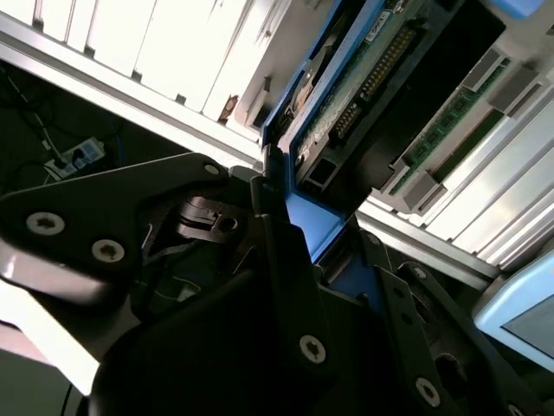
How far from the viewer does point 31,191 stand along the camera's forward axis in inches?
2.75

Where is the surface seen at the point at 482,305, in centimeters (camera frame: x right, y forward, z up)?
(24.5, 40.2, -11.8)

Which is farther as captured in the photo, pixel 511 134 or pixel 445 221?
pixel 445 221

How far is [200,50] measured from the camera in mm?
280

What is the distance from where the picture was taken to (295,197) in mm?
126

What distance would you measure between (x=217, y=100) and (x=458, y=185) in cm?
25.1

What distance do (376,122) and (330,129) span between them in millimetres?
16

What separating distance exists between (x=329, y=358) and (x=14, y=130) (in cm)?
147.4

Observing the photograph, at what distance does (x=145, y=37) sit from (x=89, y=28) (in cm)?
4.4

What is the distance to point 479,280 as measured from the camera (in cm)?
41.5

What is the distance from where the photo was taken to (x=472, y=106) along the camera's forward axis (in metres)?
0.274

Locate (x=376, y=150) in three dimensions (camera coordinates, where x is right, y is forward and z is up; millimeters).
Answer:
(35, 120, 20)

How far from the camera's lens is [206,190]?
0.339 feet

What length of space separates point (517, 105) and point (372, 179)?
23.1 cm

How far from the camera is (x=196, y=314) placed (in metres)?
0.069

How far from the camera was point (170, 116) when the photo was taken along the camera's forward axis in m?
0.311

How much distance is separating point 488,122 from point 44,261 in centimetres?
34.0

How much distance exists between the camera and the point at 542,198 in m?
0.352

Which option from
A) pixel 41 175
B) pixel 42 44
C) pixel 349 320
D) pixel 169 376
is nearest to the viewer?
pixel 169 376

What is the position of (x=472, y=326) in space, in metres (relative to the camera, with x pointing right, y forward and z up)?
(0.059, 0.102, -0.036)

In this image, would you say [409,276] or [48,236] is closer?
[48,236]

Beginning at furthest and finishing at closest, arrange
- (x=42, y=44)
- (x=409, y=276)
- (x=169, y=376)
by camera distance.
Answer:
(x=42, y=44)
(x=409, y=276)
(x=169, y=376)

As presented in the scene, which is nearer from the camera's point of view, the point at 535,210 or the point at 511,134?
the point at 511,134
